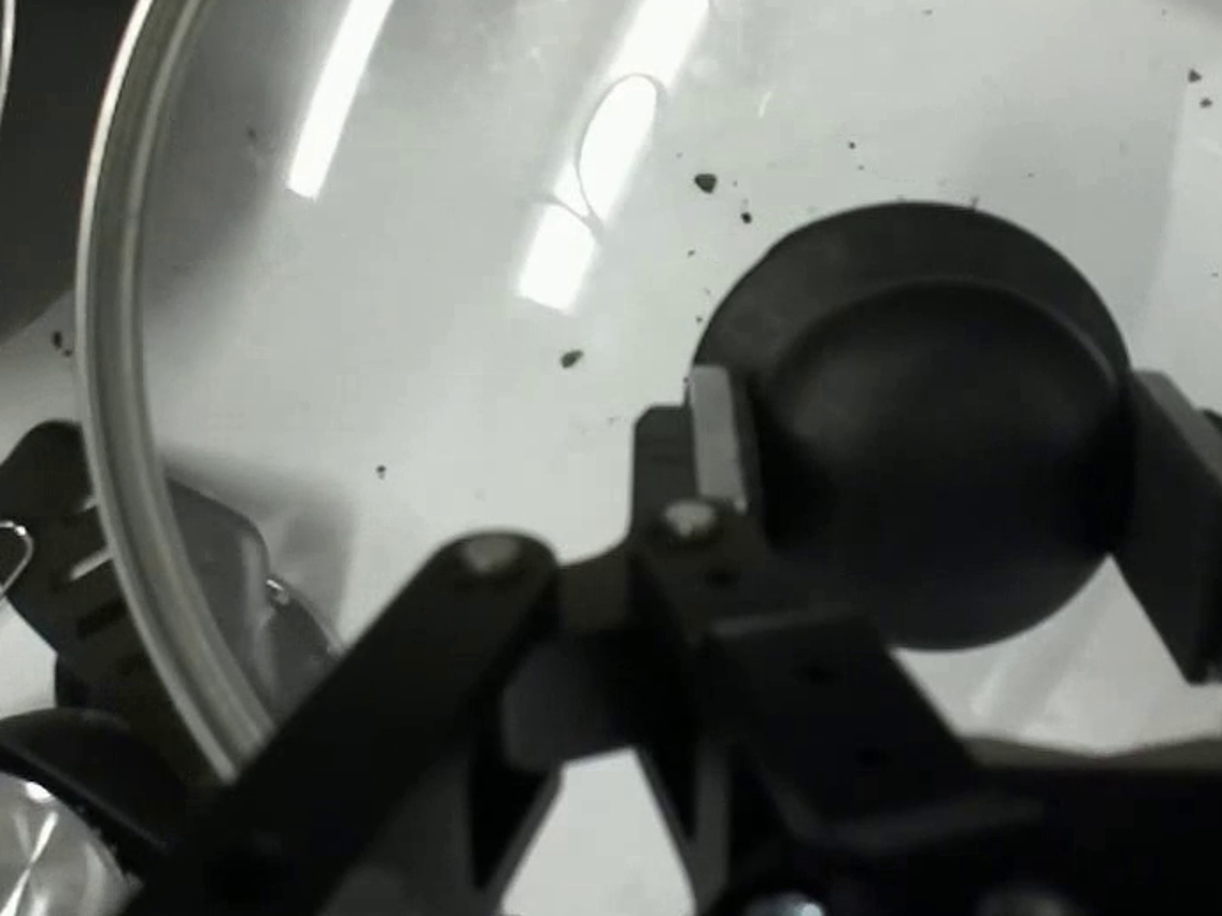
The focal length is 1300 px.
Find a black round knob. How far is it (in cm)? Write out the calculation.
Pixel: (913, 333)
Edges: (853, 212), (1022, 628)
Span in pixels = √((1022 − 853)² + (628 − 212)²) = 449 px
Actual span ≈ 5.6 cm
Depth = focal length × actual span ÷ span in pixels = 1300 × 5.6 ÷ 449 = 16.2 cm
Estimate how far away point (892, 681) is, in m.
0.097
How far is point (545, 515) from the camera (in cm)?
37.0
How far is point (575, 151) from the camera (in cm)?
35.2
